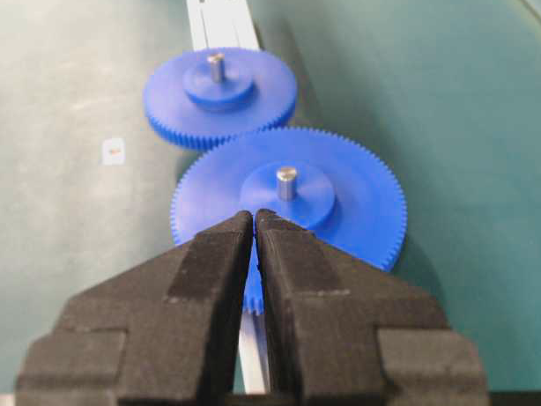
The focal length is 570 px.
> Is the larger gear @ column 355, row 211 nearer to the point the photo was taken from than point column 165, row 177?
Yes
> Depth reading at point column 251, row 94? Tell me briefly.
Depth: 441 mm.
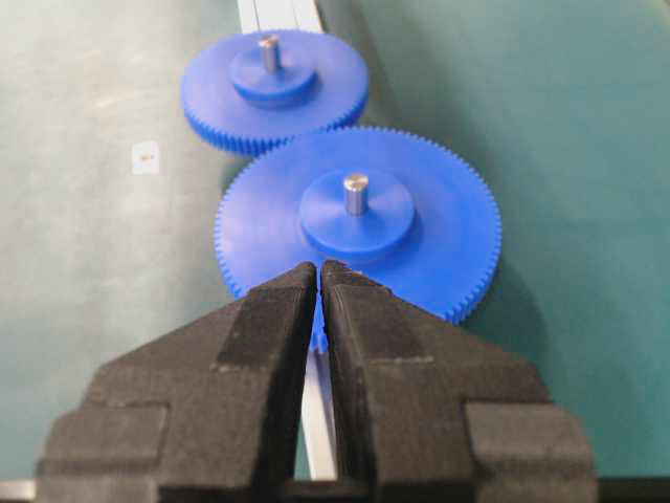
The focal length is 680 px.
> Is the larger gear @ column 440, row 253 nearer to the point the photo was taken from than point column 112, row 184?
Yes
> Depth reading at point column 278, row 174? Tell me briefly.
Depth: 379 mm.
